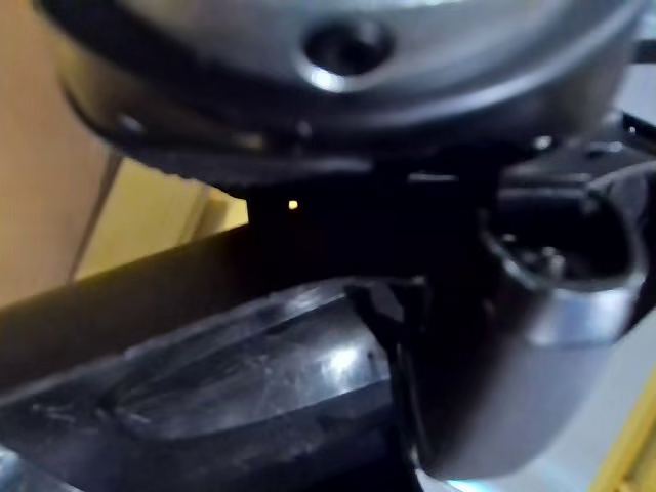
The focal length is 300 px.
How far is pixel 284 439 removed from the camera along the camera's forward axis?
4.02 inches

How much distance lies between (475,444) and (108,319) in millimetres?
86

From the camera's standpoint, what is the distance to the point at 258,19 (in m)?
0.040

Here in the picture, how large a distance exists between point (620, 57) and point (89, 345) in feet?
0.368

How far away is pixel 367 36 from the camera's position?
0.042 m

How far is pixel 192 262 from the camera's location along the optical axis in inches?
2.97

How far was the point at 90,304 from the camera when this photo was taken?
72 millimetres

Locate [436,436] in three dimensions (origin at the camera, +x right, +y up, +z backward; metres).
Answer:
(0.021, -0.039, -0.069)

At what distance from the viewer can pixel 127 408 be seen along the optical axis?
74mm

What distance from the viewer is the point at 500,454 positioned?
0.066 metres

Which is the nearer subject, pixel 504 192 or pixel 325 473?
pixel 504 192

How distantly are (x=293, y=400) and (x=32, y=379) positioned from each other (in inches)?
2.37

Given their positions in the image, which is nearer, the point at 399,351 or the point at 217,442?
the point at 399,351

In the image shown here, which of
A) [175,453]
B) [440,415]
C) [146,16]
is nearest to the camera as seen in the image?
[146,16]

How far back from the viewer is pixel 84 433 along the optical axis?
7.4 centimetres

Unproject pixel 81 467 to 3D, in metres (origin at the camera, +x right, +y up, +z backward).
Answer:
(-0.069, -0.054, -0.079)

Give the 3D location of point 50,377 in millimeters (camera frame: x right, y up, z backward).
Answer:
(-62, -24, -64)

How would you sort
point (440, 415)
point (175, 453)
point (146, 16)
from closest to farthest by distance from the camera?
1. point (146, 16)
2. point (440, 415)
3. point (175, 453)

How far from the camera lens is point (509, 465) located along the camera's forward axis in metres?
0.068

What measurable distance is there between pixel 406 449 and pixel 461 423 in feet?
0.069

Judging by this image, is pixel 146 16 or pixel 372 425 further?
pixel 372 425

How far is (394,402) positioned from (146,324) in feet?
0.224

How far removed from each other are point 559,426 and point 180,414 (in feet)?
0.296
